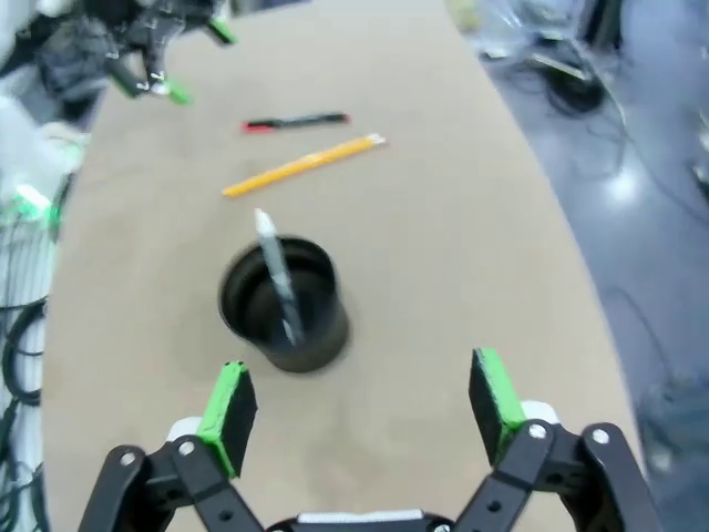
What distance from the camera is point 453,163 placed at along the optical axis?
41.6 cm

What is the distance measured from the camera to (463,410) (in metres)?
0.31

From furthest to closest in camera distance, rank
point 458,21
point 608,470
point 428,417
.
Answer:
1. point 458,21
2. point 428,417
3. point 608,470

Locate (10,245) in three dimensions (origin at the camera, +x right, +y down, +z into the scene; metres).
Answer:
(-0.705, -0.058, 0.604)

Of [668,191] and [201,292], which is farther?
[668,191]

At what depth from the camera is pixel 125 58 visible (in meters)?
0.30

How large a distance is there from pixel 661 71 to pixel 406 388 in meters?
2.70

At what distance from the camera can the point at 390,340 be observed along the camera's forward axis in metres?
0.34

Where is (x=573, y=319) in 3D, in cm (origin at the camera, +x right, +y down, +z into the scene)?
(20.3, 4.3, 33.5)

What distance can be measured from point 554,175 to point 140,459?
1.68 meters

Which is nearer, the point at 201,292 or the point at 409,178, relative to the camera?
the point at 201,292

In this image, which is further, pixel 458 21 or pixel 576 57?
pixel 458 21

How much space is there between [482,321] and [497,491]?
0.28 metres

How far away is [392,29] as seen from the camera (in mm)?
536

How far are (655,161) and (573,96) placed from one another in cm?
51.2

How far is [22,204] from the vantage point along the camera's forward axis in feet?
1.91

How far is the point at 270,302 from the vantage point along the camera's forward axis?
0.33 metres

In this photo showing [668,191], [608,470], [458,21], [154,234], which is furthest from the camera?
[458,21]

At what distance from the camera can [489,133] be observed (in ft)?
1.41

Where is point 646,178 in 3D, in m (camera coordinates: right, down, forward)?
(1.291, -0.420, 1.420)

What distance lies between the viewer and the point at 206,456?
0.09 m

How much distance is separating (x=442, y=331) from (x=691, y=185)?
1.92 meters

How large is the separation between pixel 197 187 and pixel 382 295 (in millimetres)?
247
